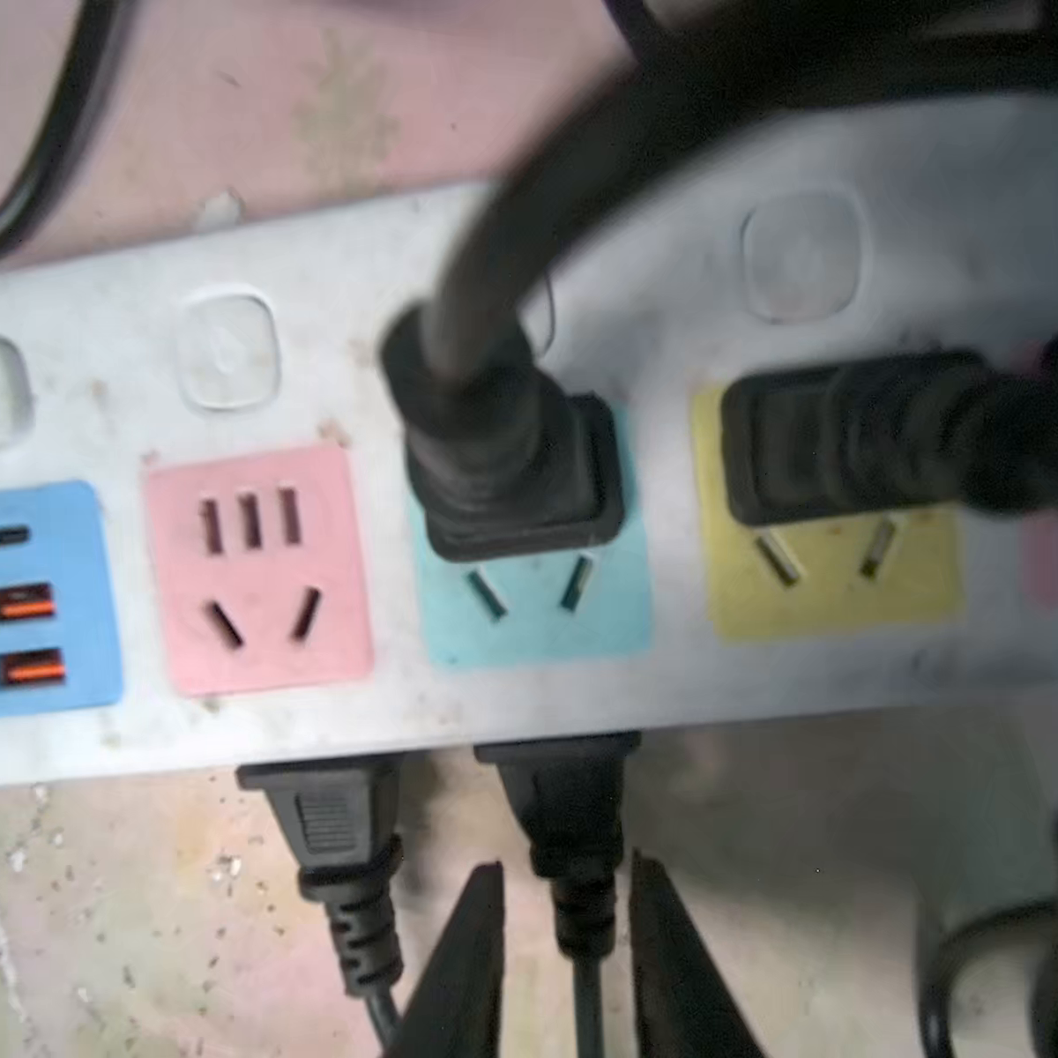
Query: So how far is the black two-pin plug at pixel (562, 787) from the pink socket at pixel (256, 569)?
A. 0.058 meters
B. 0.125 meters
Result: A
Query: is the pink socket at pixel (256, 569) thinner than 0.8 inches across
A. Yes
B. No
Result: B
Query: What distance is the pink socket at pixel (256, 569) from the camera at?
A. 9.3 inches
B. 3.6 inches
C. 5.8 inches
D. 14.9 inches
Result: B
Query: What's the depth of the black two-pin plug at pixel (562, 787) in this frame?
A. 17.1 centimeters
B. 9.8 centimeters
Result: B
